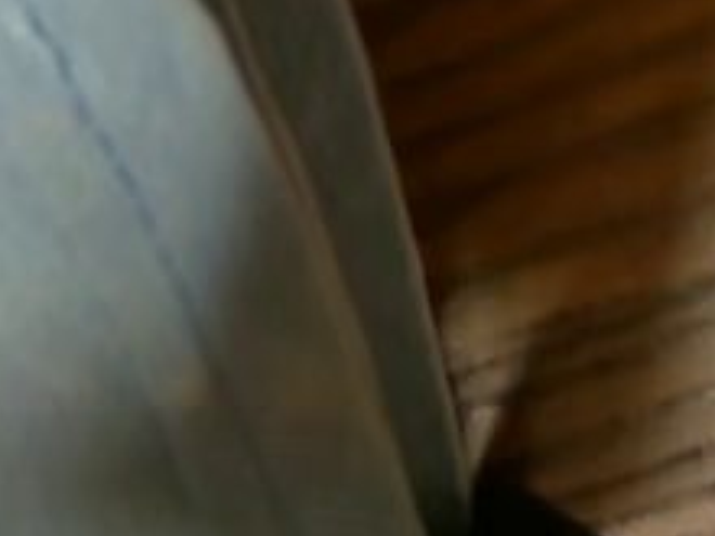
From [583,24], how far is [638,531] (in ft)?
0.16

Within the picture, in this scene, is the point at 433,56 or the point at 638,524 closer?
the point at 433,56

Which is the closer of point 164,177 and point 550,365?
point 164,177

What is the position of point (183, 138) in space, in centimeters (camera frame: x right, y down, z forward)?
(-1.2, -0.9, 7.1)

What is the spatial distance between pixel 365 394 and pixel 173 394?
1.5 centimetres

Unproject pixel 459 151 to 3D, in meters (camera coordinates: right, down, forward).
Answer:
(0.007, -0.009, 0.082)

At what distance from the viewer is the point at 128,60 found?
0.07 metres

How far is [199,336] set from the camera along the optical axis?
80 mm

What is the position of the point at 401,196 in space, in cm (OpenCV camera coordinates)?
(0.3, -0.6, 8.3)

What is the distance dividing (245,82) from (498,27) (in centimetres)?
2.0

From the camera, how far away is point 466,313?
90 millimetres

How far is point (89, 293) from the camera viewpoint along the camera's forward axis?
7.8 centimetres

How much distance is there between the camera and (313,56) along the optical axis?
74mm

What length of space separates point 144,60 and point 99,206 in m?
0.01

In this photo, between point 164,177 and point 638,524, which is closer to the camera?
point 164,177

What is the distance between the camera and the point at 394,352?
0.09 meters

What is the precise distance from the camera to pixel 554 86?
3.13 inches

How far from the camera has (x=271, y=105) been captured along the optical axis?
72 millimetres

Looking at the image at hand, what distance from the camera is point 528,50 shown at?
78mm

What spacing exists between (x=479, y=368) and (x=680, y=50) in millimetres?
31
